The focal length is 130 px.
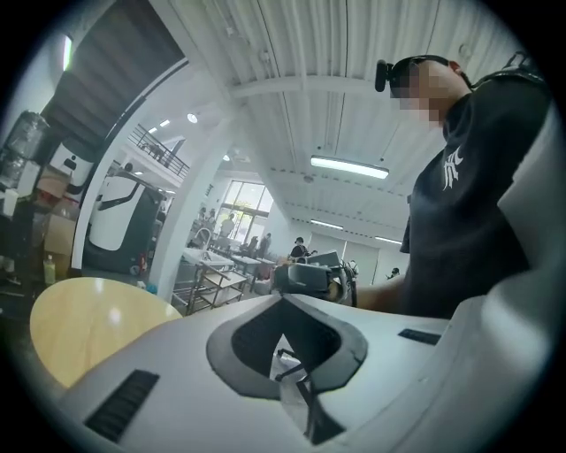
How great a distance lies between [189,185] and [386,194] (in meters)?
3.374

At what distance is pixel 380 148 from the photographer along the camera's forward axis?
1511 mm

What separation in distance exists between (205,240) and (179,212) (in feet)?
2.305

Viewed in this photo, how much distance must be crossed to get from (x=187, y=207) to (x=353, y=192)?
119.50 inches

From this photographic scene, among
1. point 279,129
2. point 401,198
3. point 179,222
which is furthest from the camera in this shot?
point 401,198

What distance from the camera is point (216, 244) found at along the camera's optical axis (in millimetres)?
3299

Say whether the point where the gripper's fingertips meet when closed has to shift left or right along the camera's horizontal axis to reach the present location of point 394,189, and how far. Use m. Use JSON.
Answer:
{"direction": "right", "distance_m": 2.211}

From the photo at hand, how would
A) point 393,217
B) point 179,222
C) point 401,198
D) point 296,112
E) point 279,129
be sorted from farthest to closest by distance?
point 393,217
point 401,198
point 279,129
point 296,112
point 179,222

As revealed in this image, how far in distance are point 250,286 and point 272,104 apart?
11.859 feet

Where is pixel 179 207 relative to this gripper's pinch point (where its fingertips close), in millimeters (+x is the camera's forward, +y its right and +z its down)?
(1071, -1079, -269)

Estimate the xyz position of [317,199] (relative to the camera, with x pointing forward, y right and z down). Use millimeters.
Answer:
(3763, 962, -831)

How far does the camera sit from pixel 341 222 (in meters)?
4.254

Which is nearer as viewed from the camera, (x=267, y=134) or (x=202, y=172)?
(x=202, y=172)

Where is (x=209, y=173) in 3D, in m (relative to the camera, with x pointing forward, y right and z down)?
(1.383, -0.864, -0.633)

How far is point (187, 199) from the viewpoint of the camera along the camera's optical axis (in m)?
1.212

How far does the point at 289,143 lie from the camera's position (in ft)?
6.742

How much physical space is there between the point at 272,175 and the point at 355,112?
2130mm

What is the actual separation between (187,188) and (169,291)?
3.823 ft

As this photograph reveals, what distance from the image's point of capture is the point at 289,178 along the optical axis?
9.482 ft

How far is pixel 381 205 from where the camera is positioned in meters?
2.919

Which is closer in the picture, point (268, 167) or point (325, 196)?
point (268, 167)

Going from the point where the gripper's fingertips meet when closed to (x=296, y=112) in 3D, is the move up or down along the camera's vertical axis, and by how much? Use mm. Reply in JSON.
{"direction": "up", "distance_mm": 1591}

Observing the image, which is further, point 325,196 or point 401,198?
point 325,196

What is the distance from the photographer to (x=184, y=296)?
129.5 centimetres

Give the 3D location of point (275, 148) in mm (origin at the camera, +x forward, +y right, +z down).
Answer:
(2243, -149, -1467)

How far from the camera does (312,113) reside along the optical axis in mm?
1409

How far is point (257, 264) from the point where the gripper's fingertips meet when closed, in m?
2.928
